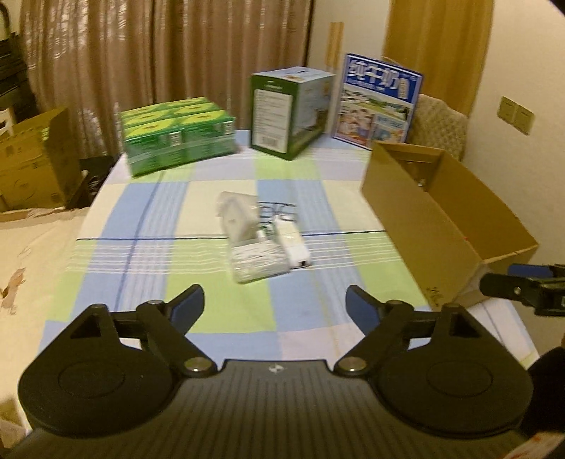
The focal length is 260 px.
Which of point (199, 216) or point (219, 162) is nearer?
point (199, 216)

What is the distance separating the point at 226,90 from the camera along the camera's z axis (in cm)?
137.6

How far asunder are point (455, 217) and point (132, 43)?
5.546ft

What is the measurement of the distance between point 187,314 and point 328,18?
1.36m

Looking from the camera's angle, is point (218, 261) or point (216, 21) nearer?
point (218, 261)

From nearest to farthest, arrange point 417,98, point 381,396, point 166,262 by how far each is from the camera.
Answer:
point 381,396 → point 166,262 → point 417,98

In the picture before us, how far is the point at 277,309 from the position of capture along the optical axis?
1.114 feet

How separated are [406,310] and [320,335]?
24.6 centimetres

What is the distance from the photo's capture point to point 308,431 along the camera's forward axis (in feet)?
0.13

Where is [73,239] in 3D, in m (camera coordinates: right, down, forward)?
(-0.699, 0.050, 0.716)

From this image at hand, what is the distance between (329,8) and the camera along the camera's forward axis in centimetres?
92.9

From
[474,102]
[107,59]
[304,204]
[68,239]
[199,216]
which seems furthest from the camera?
[107,59]

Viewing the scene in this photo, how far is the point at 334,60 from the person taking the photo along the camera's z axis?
96.4cm

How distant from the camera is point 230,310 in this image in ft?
1.08

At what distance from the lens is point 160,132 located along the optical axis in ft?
1.67

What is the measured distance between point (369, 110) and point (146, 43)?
1.26m

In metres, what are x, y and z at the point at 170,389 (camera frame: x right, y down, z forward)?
(-0.024, 0.038, 0.048)

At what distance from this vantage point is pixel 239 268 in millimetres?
357

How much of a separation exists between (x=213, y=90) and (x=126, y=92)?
0.55 metres

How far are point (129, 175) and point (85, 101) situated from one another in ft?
4.10

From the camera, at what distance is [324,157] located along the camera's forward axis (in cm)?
68.6

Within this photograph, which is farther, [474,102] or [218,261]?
[474,102]

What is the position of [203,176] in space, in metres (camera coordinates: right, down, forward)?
(-0.162, -0.108, 0.564)
